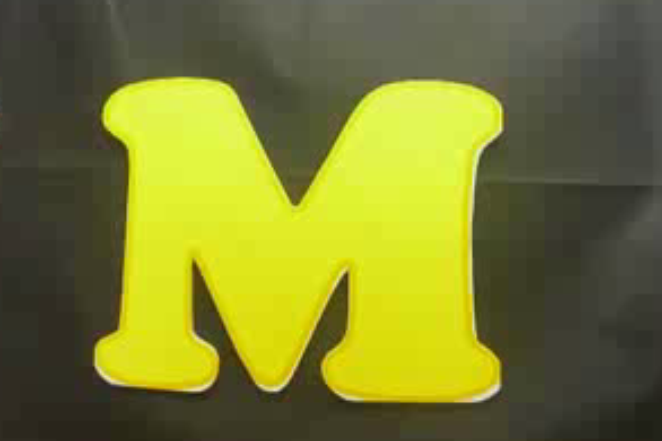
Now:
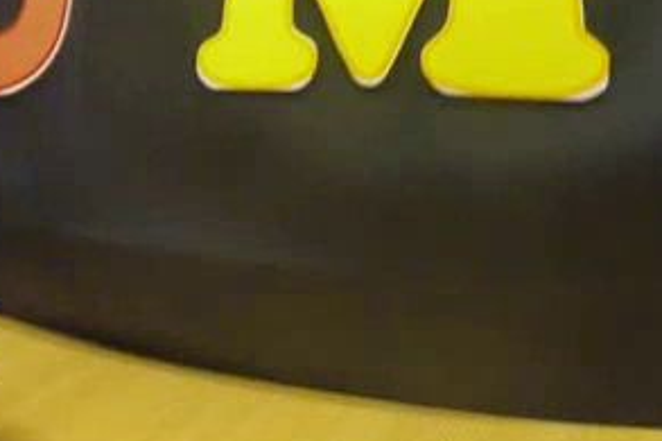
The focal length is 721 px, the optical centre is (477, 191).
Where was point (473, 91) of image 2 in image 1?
[372, 397]
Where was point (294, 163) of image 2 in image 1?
out of view
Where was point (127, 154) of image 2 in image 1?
[24, 431]
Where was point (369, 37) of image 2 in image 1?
[270, 347]
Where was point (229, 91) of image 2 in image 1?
[129, 387]
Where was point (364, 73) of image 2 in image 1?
[266, 380]
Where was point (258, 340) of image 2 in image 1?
out of view
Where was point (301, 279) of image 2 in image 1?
out of view
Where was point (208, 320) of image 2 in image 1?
out of view
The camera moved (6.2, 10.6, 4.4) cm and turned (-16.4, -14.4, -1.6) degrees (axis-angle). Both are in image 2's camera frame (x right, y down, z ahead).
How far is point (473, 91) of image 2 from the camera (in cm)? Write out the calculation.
Same point in image 1: (372, 397)
Lens distortion: too large to triangulate
Depth ≈ 55.9 cm
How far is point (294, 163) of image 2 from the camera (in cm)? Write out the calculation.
Same point in image 1: out of view, so can't triangulate
Depth ≈ 60.3 cm
